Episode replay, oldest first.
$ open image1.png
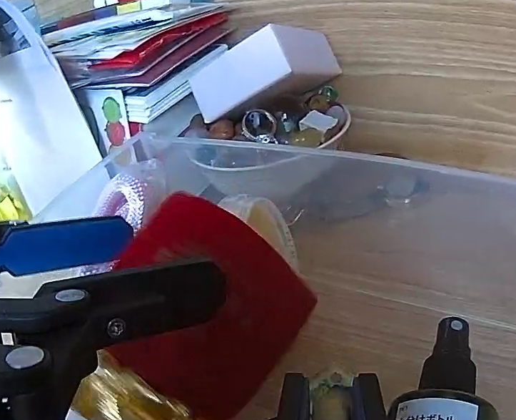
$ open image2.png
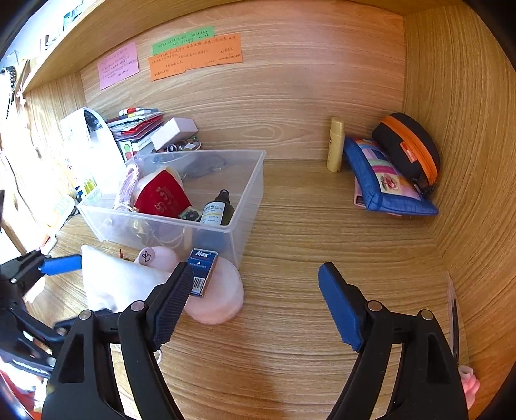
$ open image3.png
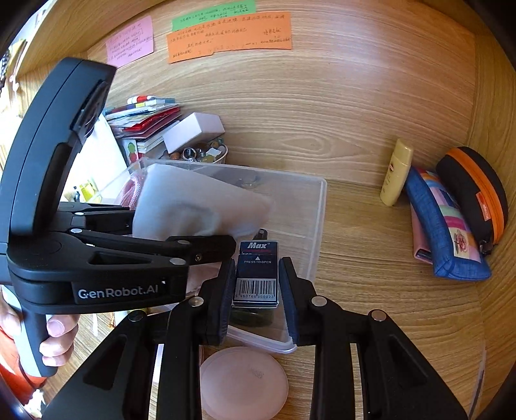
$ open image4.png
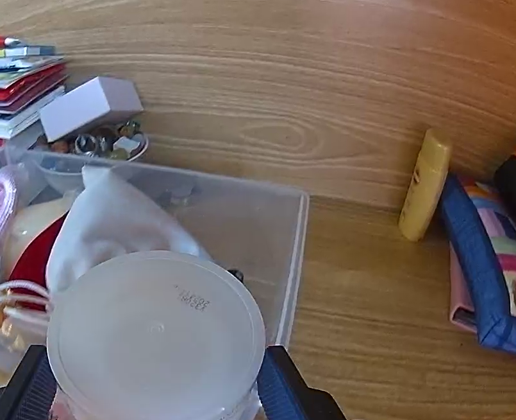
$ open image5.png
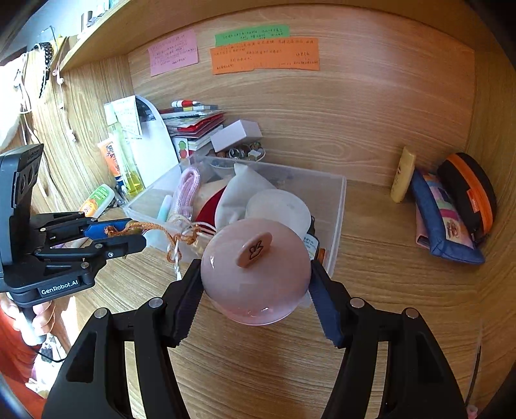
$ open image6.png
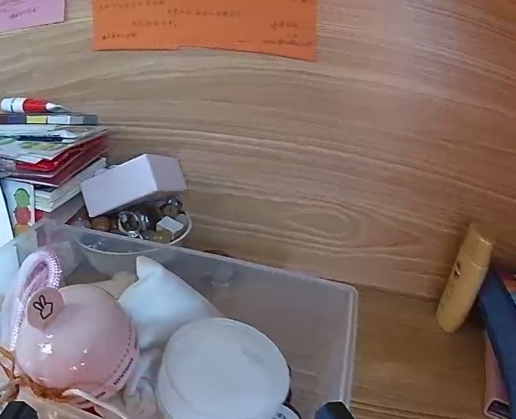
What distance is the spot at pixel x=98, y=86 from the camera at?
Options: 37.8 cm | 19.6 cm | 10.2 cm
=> 37.8 cm
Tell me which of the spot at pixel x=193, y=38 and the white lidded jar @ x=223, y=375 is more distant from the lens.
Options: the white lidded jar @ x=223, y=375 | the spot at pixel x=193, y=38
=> the spot at pixel x=193, y=38
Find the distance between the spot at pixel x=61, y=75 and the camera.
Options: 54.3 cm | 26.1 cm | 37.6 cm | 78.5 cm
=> 37.6 cm
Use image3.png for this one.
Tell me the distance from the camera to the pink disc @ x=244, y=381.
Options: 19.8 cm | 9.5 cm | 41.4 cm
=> 9.5 cm
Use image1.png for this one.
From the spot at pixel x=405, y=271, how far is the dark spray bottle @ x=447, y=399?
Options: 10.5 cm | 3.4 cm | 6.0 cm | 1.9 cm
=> 10.5 cm
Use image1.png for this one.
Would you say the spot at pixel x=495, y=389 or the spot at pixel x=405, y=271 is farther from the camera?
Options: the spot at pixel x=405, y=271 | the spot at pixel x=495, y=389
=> the spot at pixel x=405, y=271
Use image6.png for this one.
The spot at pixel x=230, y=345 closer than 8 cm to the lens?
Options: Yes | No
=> No
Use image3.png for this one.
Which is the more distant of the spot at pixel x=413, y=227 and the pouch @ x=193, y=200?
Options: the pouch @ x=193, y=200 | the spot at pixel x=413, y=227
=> the spot at pixel x=413, y=227
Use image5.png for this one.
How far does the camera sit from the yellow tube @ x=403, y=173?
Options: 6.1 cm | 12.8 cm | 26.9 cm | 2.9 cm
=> 26.9 cm
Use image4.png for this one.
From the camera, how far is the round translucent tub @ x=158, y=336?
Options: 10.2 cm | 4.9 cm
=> 10.2 cm
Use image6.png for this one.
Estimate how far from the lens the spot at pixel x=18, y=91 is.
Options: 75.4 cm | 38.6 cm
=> 38.6 cm
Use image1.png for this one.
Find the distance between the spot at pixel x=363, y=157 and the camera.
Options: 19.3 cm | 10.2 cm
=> 19.3 cm
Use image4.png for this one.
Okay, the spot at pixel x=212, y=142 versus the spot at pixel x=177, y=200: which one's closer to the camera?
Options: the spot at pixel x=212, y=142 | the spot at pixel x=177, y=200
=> the spot at pixel x=177, y=200
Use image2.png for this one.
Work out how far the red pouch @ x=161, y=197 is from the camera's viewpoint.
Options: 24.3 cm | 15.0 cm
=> 24.3 cm
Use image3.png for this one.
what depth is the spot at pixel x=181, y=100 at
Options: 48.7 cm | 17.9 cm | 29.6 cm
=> 29.6 cm
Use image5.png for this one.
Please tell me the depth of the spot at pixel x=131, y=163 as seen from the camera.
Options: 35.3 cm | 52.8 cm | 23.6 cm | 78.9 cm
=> 35.3 cm
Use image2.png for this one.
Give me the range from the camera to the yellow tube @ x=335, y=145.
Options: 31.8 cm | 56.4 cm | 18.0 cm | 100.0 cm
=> 31.8 cm
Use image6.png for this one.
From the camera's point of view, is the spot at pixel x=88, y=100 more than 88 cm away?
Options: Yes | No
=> No
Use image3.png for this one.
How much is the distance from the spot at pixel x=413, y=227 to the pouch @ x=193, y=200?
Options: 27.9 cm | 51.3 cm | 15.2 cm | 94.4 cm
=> 27.9 cm
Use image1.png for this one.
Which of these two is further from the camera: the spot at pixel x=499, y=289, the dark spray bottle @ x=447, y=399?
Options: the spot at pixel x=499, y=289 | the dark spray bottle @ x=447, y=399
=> the spot at pixel x=499, y=289
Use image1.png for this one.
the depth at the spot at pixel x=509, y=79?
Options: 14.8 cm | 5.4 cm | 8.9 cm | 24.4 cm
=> 24.4 cm
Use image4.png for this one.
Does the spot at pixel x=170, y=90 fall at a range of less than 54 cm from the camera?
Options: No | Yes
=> Yes
